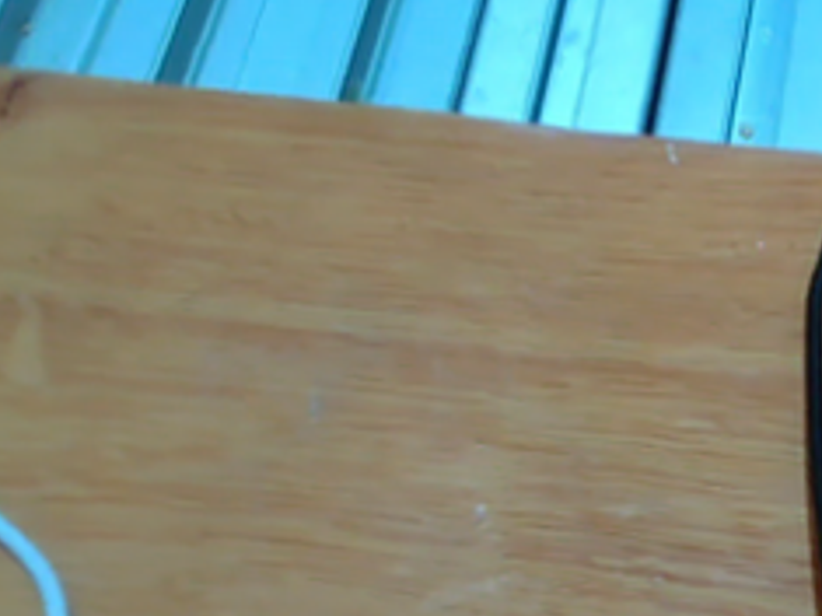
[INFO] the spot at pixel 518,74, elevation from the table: 0 centimeters
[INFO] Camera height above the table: 28 centimeters
